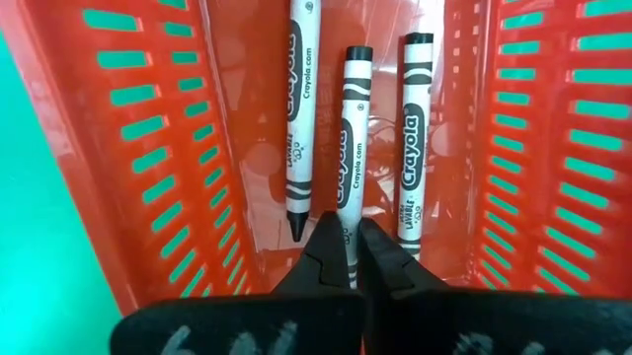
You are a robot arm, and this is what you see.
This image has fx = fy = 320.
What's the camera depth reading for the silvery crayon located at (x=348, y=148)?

9.9 centimetres.

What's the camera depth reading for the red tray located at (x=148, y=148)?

7.3 centimetres.

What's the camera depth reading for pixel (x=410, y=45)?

9.6 centimetres.

